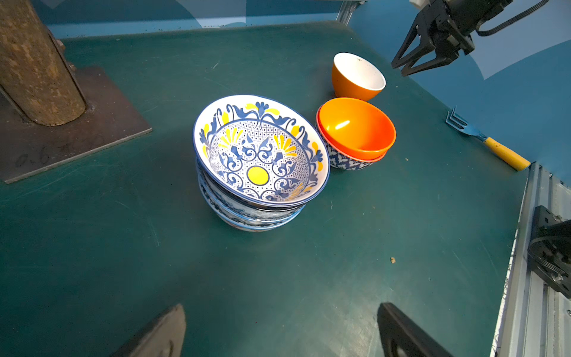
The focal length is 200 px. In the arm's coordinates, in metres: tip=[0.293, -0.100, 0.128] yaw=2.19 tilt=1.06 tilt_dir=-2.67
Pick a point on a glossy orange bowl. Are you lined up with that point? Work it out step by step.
Glossy orange bowl: pixel (357, 128)
Where the gripper would land if lowered straight down: (251, 317)
Gap right in the image ≈ 0.144 m
Gap up in the image ≈ 0.239 m
Image right, in the arm's axes = (cos(yaw), sin(yaw)) = (cos(2.19), sin(2.19)) = (-0.580, 0.814)
Image up, in the arm's axes = (-sin(yaw), cos(yaw)) = (-0.814, -0.580)
Move = gap right × image right + gap up × image up = 0.144 × (-0.580, 0.814) + 0.239 × (-0.814, -0.580) = (-0.278, -0.021) m
Goal = tip + move = (0.293, -0.100) + (-0.278, -0.021) = (0.015, -0.121) m
Length of the move = √((-0.278)² + (-0.021)²) = 0.279 m
Lined up (within 0.02 m)? 0.279 ≥ 0.02, so no
